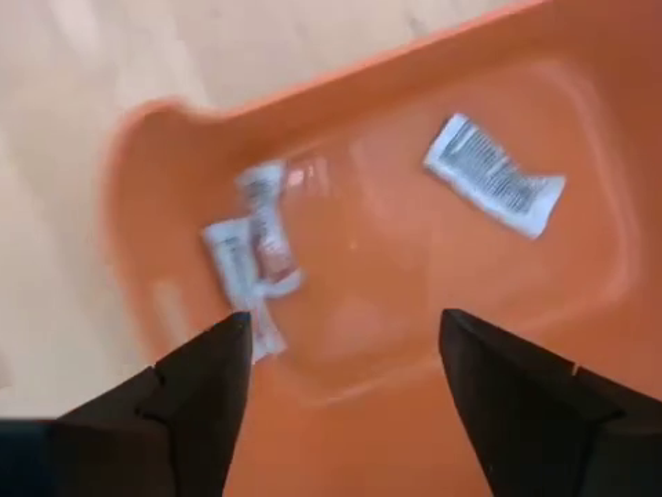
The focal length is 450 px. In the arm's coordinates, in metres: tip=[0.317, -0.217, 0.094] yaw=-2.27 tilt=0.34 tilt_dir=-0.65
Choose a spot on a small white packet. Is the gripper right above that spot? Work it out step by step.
Small white packet: at (469, 160)
Going straight down, the gripper lands at: (328, 288)
Gap right in the picture ≈ 0.060 m
Gap up in the picture ≈ 0.056 m
Picture right, in the arm's axes = (cos(yaw), sin(yaw)) = (cos(-2.27), sin(-2.27)) = (-0.644, -0.765)
Picture up, in the arm's axes = (-sin(yaw), cos(yaw)) = (0.765, -0.644)
Move = gap right × picture right + gap up × picture up = 0.060 × (-0.644, -0.765) + 0.056 × (0.765, -0.644) = (0.004, -0.082) m
Goal = tip + move = (0.317, -0.217) + (0.004, -0.082) = (0.321, -0.299) m
Distance to move = √(0.004² + (-0.082)²) = 0.082 m
Lined up (within 0.02 m)? 0.082 ≥ 0.02, so no
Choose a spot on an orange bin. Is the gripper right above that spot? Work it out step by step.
Orange bin: at (589, 78)
Going straight down, the gripper lands at: (328, 288)
Gap right in the picture ≈ 0.108 m
Gap up in the picture ≈ 0.089 m
Picture right, in the arm's axes = (cos(yaw), sin(yaw)) = (cos(-2.27), sin(-2.27)) = (-0.644, -0.765)
Picture up, in the arm's axes = (-sin(yaw), cos(yaw)) = (0.765, -0.644)
Move = gap right × picture right + gap up × picture up = 0.108 × (-0.644, -0.765) + 0.089 × (0.765, -0.644) = (-0.001, -0.140) m
Goal = tip + move = (0.317, -0.217) + (-0.001, -0.140) = (0.316, -0.357) m
Distance to move = √((-0.001)² + (-0.140)²) = 0.140 m
Lined up (within 0.02 m)? 0.140 ≥ 0.02, so no
